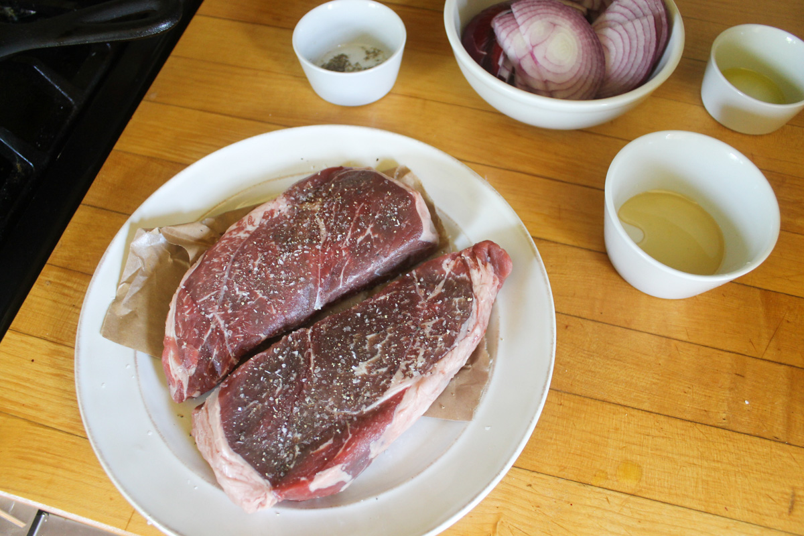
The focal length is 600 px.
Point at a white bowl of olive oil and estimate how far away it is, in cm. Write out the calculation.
Pixel: (686, 214)
Opposite edges: (606, 202), (777, 228)
Span in pixels = sqrt((777 - 606)^2 + (228 - 202)^2) = 173 px
Real span: about 10.2 cm
Distance from the camera = focal length * real span / span in pixels = 600 * 10.2 / 173 = 35.4 cm
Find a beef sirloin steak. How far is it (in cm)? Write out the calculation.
Pixel: (347, 383)
Opposite edges: (217, 478), (509, 262)
Span in pixels = sqrt((509 - 217)^2 + (478 - 262)^2) = 363 px
Real span: about 19.0 cm
Distance from the camera = focal length * real span / span in pixels = 600 * 19.0 / 363 = 31.4 cm
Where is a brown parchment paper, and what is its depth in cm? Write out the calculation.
Pixel: (187, 246)
Opposite edges: (123, 269), (486, 350)
Span in pixels = sqrt((486 - 123)^2 + (350 - 269)^2) = 372 px
Real span: about 21.5 cm
Distance from the camera = focal length * real span / span in pixels = 600 * 21.5 / 372 = 34.7 cm
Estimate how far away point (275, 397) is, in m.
0.309
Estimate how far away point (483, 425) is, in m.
0.317
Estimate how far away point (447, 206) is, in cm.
37.1
